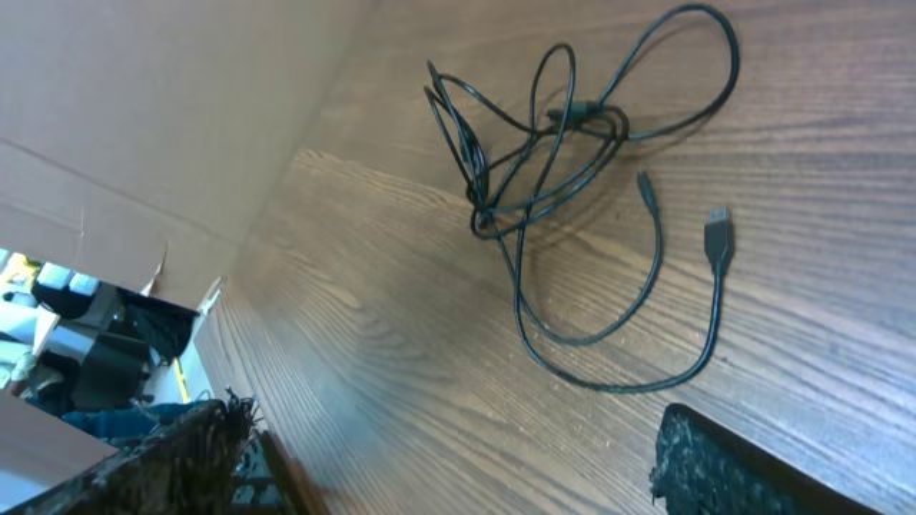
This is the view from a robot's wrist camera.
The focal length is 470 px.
<question>Moving forward 13 in along where it's aimed, does the hand stay short of the black plug at pixel (720,231)?</question>
<answer>Nope.</answer>
<question>How far do the fingertips need to slide left or right to match up with the black plug at pixel (720,231)?</question>
<answer>6.9 in to the right.</answer>
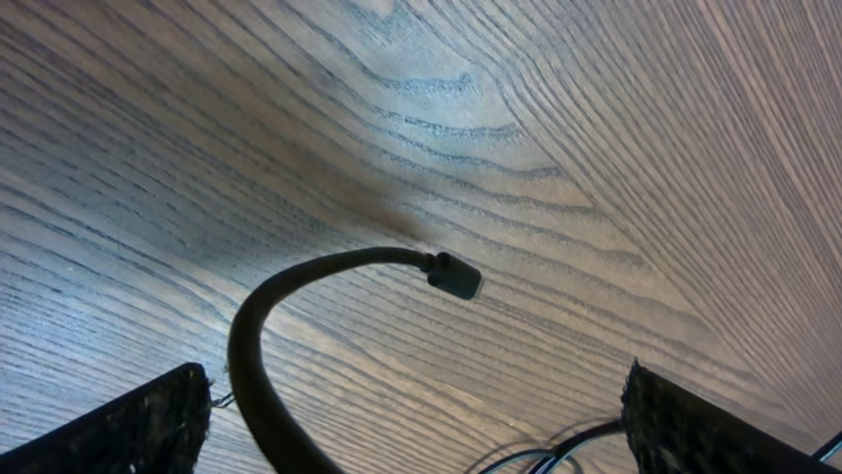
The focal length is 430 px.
<question>Moving forward 6 in along where it's aimed, does the hand stay short of the black plug?</question>
<answer>Nope.</answer>
<question>How far do the fingertips need to slide left or right to match up with the black plug?</question>
<answer>0.6 in to the right.</answer>
